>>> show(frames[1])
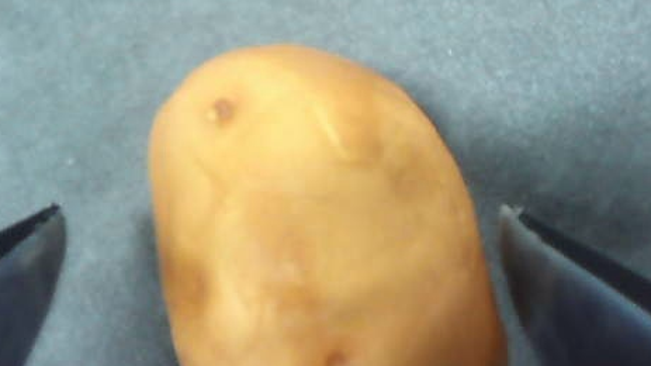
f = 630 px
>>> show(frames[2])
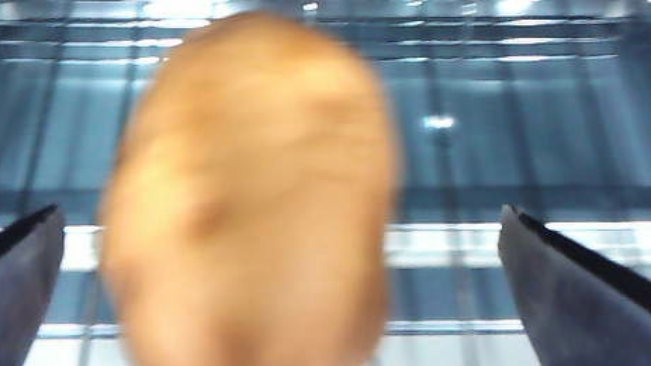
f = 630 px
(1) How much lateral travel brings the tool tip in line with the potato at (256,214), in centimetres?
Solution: left by 0.8
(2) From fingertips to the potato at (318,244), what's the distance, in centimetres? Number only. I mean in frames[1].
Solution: 2.5
